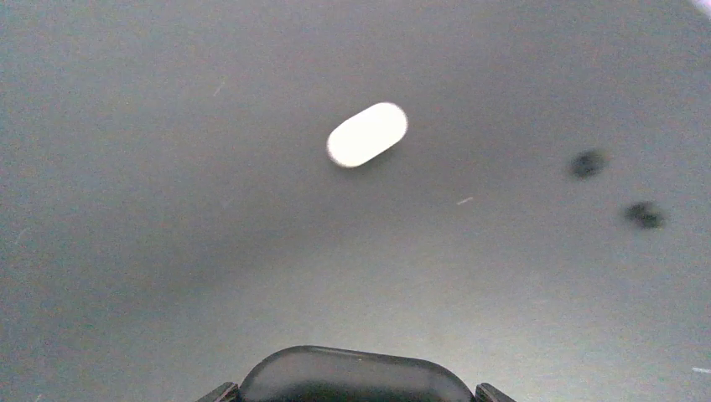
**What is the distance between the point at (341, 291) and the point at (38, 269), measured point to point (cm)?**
21.7 cm

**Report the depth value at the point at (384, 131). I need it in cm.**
31.7 cm

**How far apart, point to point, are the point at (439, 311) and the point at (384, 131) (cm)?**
15.5 cm

